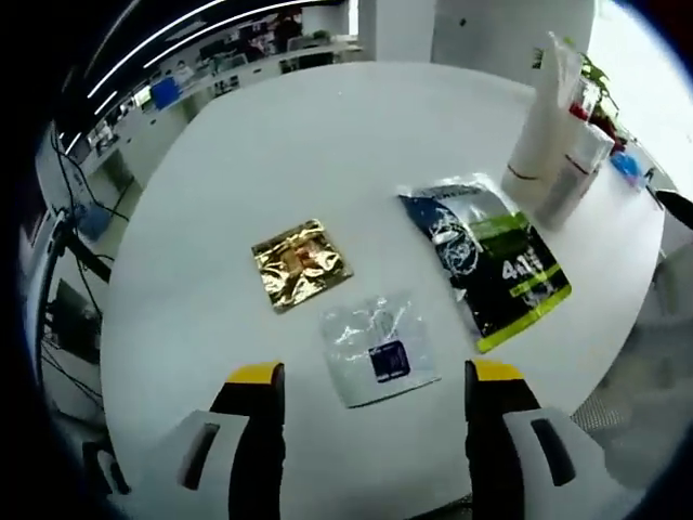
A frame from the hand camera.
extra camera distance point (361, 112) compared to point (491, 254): 6 inches.
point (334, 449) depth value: 4 inches.
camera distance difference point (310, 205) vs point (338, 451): 4 inches.
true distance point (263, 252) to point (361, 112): 12 inches.
